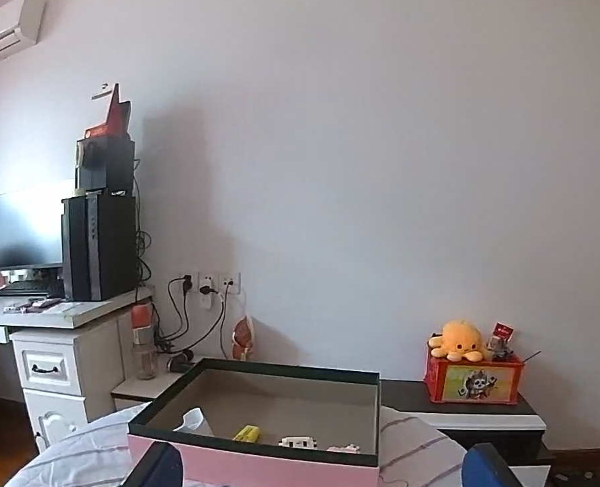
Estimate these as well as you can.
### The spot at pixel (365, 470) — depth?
13.8in

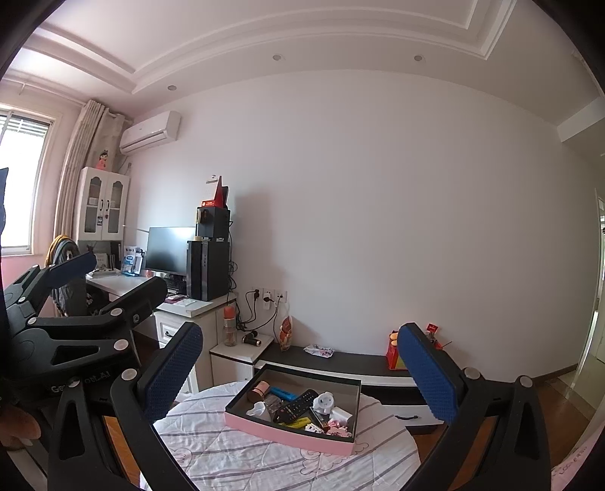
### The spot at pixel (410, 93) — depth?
51.7in

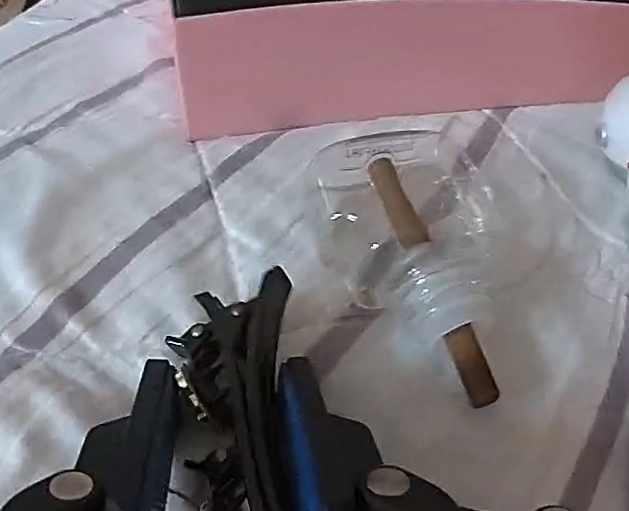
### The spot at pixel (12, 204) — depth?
6.1in

